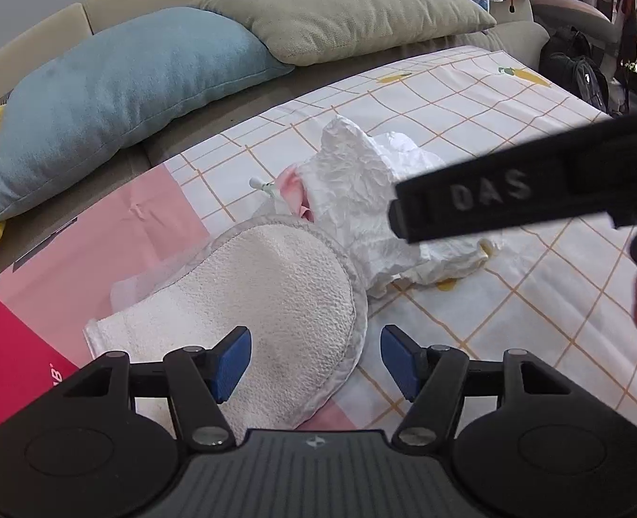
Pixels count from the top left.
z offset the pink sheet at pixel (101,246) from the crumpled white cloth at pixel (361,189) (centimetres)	6.3
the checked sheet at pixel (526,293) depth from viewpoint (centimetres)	18.1
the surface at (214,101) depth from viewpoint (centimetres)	40.6
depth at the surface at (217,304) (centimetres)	19.4
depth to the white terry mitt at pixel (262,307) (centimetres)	18.4
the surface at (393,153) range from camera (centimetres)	22.5
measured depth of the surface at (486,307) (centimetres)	18.1
